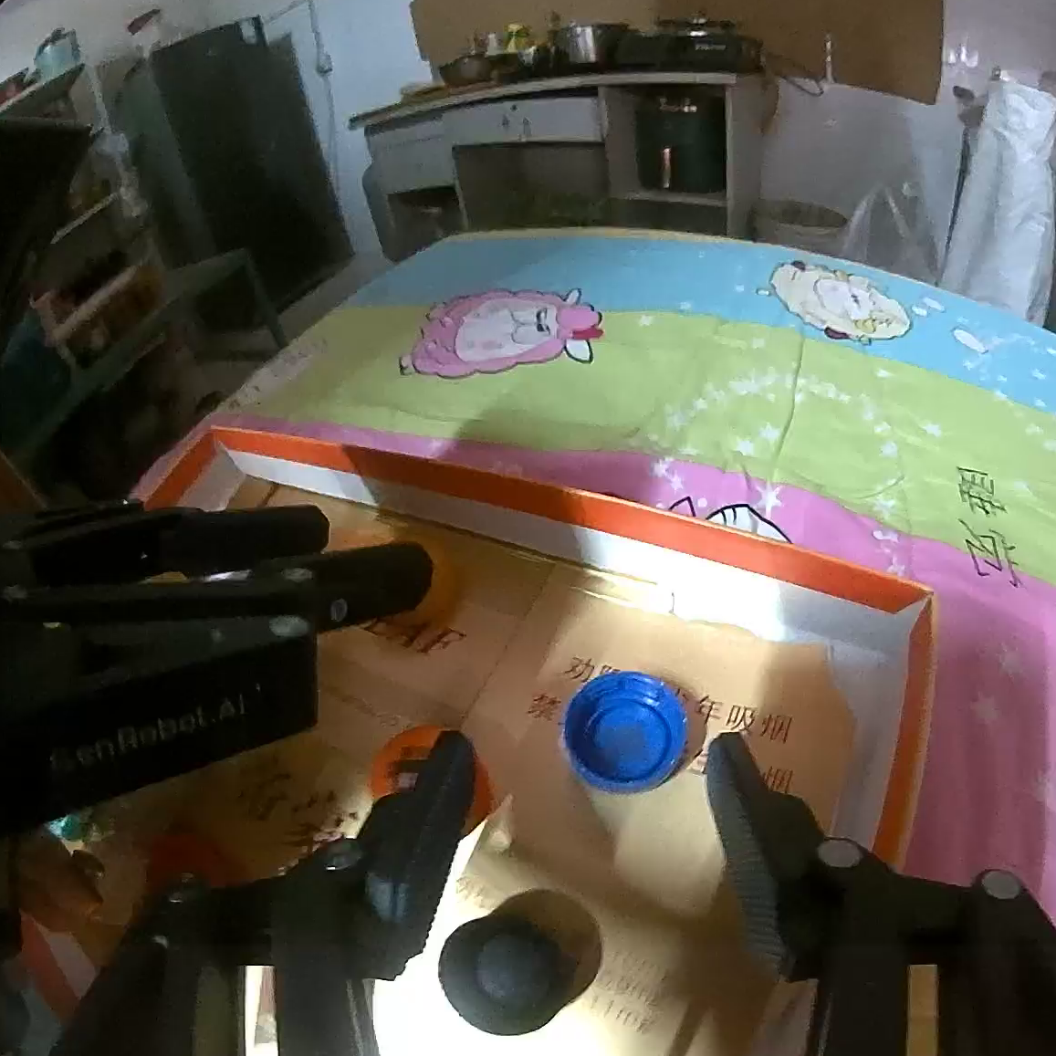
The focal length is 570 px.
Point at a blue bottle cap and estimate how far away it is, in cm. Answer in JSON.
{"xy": [624, 728], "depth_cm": 14.1}
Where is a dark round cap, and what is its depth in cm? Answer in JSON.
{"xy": [518, 976], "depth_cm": 10.0}
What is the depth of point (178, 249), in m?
1.462
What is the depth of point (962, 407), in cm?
21.8
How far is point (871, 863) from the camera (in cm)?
7.1
